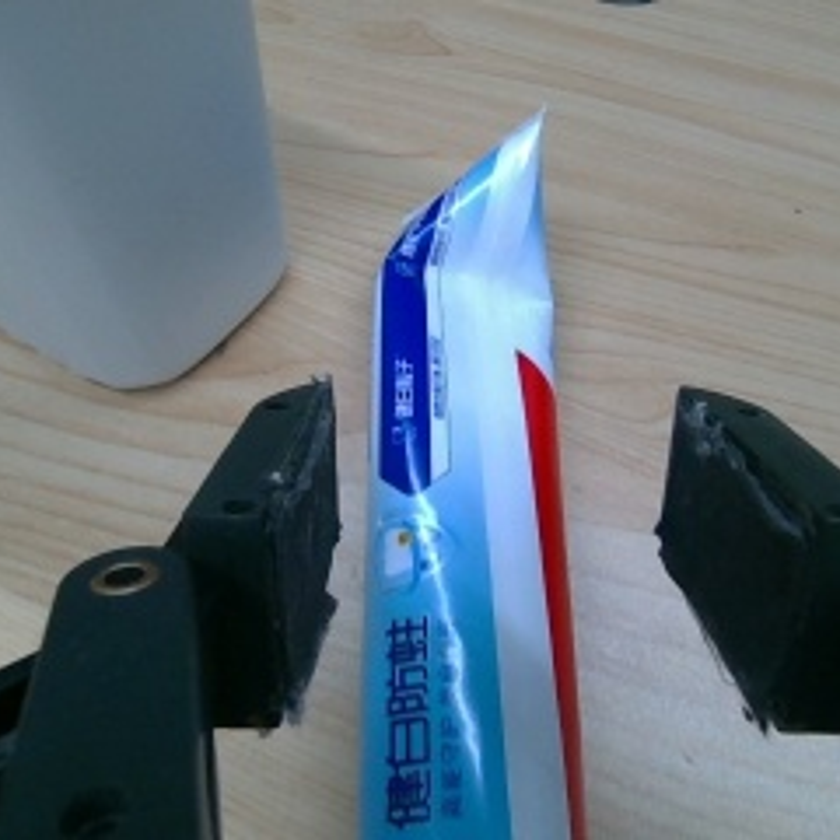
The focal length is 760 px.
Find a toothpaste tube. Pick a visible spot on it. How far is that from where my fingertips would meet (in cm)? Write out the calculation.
Where the fingertips would meet: at (499, 478), depth ≈ 11.2 cm
Toothpaste tube: at (470, 761), depth ≈ 11.6 cm
Ahead = object depth − fingertip depth = 11.6 − 11.2 = 0.4 cm
Right of the fingertips ≈ -0.4 cm
Down from the fingertips ≈ 4.3 cm
Straight-line distance = √(ahead² + right² + down²) = √(0.4² + (-0.4)² + 4.3²) = 4.3 cm
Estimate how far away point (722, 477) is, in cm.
9.1
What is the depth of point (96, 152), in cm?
14.5
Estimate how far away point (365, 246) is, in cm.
23.2
